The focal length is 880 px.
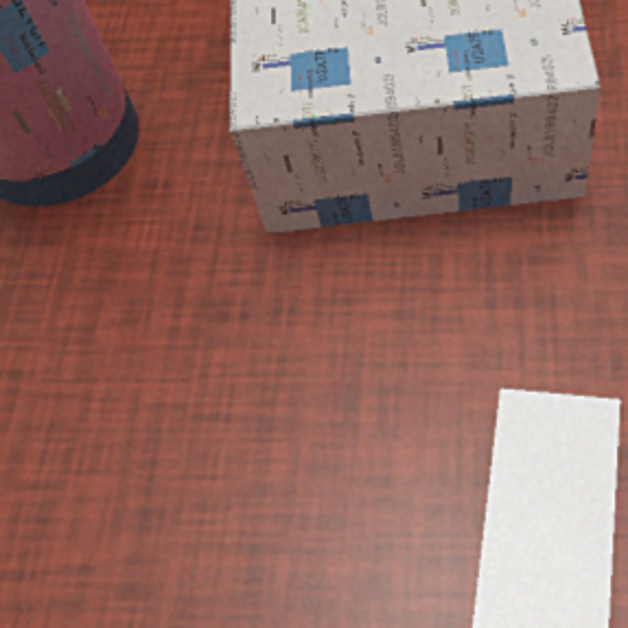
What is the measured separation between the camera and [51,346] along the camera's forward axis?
32.6 cm

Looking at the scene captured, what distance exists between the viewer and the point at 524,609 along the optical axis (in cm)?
22.0

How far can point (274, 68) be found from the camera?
30.5cm

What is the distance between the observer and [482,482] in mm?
269

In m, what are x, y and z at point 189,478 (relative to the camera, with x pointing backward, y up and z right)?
(-0.288, -0.053, -0.040)

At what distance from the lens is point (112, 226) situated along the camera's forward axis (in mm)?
352

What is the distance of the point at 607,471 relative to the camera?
9.32 inches

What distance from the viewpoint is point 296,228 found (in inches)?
13.17

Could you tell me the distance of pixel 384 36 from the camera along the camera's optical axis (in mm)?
305
